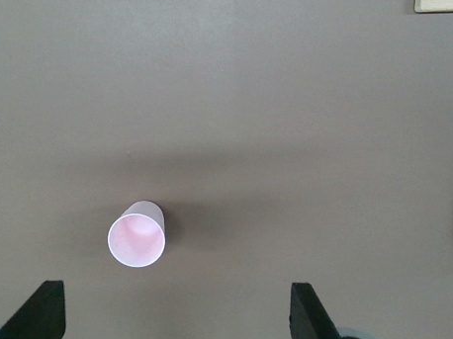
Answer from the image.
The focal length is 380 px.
The lateral move that lines the hand up with the pink cup located at x=137, y=233 is 9 cm to the left.
For the fingertips to be even with the pink cup located at x=137, y=233, the arm must advance 41 cm.
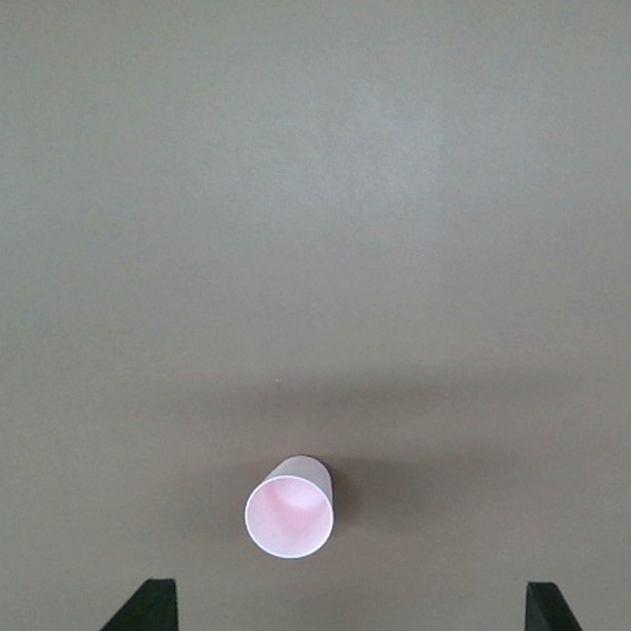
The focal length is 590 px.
The lateral move that lines the hand up with the pink cup located at x=290, y=509 is 9 cm to the left.
For the fingertips to be even with the pink cup located at x=290, y=509, the arm must advance 40 cm.
